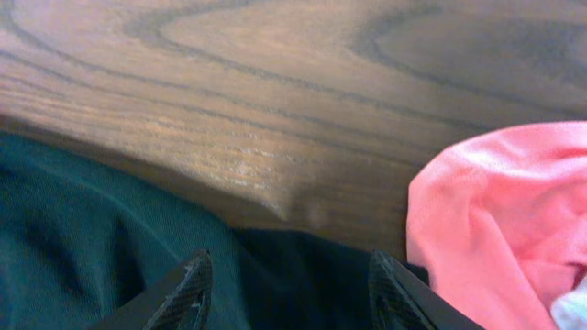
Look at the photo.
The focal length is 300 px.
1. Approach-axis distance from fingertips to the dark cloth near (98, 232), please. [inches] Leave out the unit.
1.8
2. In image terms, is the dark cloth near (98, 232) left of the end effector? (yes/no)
Yes.
